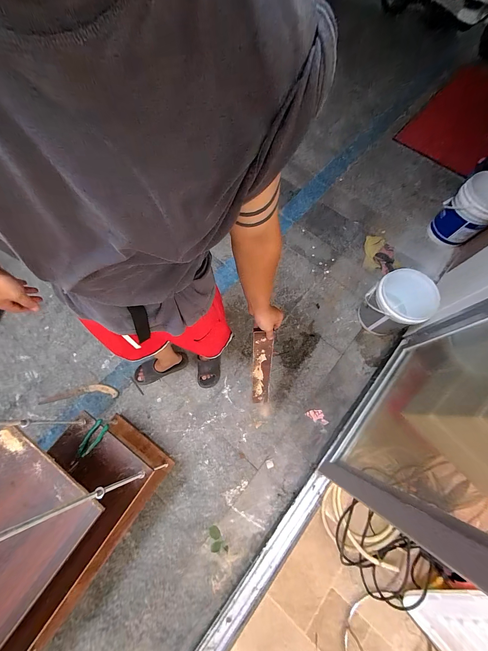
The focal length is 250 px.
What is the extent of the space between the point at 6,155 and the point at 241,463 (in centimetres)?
138.8

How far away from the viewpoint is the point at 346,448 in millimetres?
1238

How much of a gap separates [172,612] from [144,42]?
1.684 m

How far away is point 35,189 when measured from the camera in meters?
0.222

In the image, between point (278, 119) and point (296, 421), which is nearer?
point (278, 119)

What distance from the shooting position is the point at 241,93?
19.9cm

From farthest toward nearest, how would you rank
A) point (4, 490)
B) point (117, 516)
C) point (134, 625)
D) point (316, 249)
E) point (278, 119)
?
1. point (316, 249)
2. point (134, 625)
3. point (117, 516)
4. point (4, 490)
5. point (278, 119)

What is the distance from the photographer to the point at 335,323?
157.2 cm

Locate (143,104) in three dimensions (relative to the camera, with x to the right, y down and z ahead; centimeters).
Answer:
(-7.2, -15.8, 17.7)

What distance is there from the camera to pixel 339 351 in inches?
59.55

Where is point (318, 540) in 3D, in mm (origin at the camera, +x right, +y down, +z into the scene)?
(332, 958, 1101)

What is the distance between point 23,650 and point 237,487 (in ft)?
2.732

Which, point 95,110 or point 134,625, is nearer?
point 95,110

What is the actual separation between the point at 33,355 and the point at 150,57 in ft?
5.795

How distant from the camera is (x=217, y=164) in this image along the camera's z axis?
23.3cm

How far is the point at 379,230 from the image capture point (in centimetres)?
186.5

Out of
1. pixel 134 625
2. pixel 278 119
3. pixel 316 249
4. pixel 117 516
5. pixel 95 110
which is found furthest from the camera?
pixel 316 249

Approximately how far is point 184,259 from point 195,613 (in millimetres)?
1503

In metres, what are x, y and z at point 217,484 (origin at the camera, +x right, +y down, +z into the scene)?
(-0.133, 0.799, 1.243)

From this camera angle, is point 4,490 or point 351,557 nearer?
point 4,490

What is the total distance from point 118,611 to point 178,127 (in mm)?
1706

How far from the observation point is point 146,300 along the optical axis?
45.3 centimetres

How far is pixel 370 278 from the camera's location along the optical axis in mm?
1694
